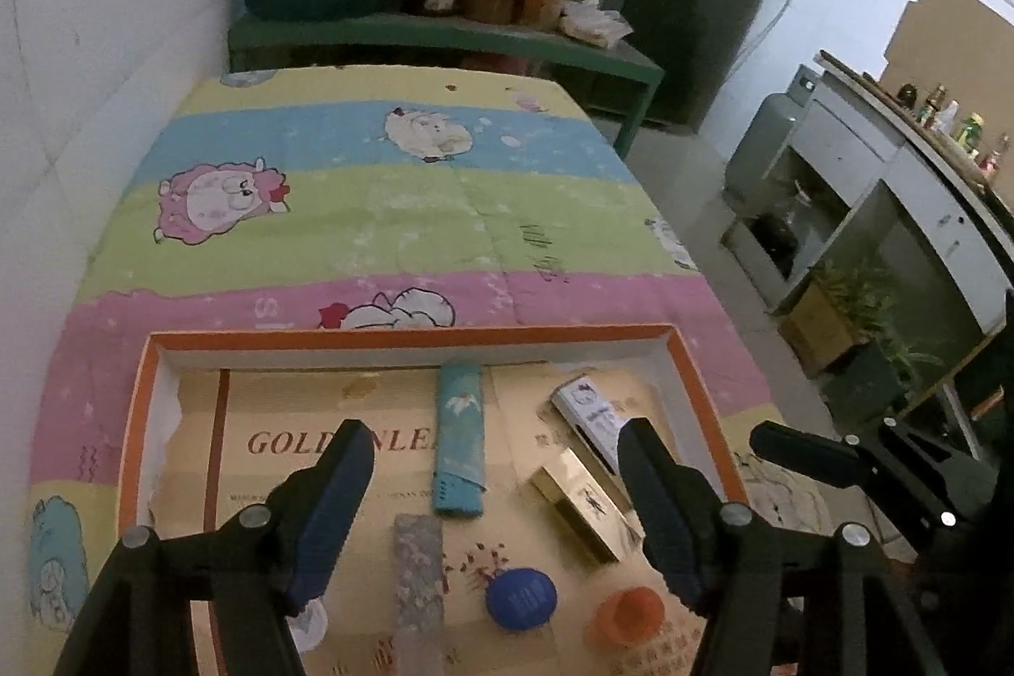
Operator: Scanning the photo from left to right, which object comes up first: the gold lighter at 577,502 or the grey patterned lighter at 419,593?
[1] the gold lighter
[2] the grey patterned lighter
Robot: [2]
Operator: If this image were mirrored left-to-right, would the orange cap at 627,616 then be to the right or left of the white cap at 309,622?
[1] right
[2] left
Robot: [2]
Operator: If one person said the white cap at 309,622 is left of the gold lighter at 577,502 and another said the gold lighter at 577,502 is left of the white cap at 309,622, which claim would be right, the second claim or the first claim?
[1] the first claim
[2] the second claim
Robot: [1]
